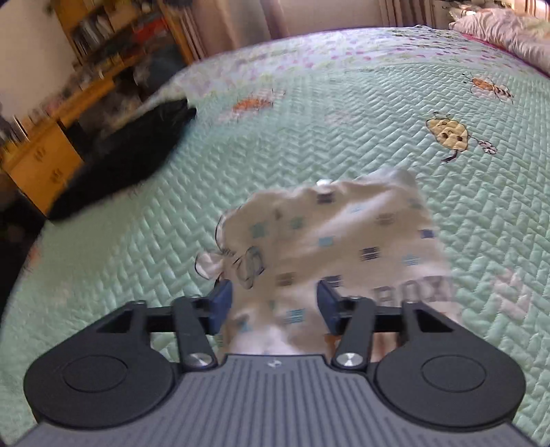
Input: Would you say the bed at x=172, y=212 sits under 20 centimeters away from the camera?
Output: No
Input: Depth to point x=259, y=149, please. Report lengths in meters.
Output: Close to 0.371 meters.
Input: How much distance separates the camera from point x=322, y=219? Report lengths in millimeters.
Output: 203 millimeters, roughly.
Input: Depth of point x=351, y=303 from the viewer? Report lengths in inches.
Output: Somewhere near 3.6 inches.
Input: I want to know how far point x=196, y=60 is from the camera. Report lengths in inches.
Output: 65.1 inches or so.
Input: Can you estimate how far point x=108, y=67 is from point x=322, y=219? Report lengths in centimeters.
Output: Approximately 206.6 centimeters.
